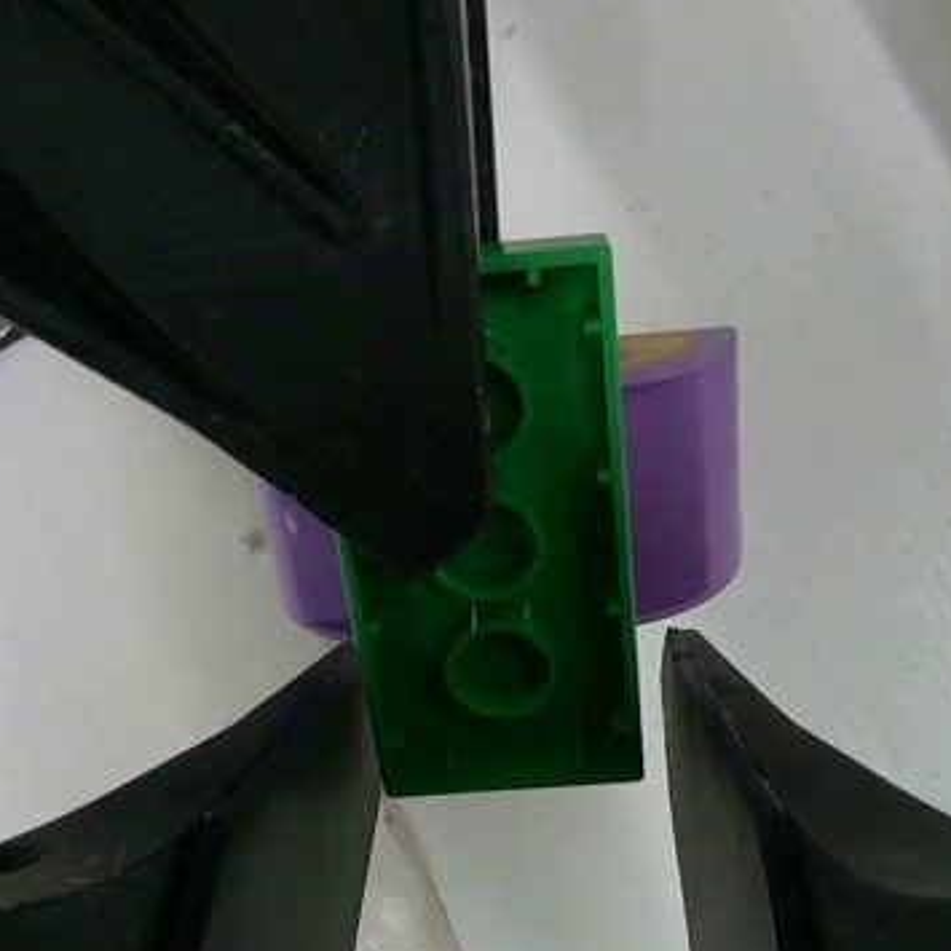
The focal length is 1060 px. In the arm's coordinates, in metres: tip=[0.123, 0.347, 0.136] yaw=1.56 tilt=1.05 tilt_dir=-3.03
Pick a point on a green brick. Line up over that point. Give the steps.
Green brick: at (531, 646)
Where the gripper would land: (522, 656)
Error right in the picture ≈ 0.006 m
Error up in the picture ≈ 0.000 m
Picture right, in the arm's axes = (cos(yaw), sin(yaw)) = (cos(1.56), sin(1.56)) = (0.011, 1.000)
Picture up, in the arm's axes = (-sin(yaw), cos(yaw)) = (-1.000, 0.011)
Move = error right × picture right + error up × picture up = 0.006 × (0.011, 1.000) + 0.000 × (-1.000, 0.011) = (0.000, 0.006) m
Goal = tip + move = (0.123, 0.347) + (0.000, 0.006) = (0.123, 0.353) m
Length of the move = √(0.000² + 0.006²) = 0.006 m
Lined up to begin with (within 0.02 m)? 0.006 < 0.02, so yes
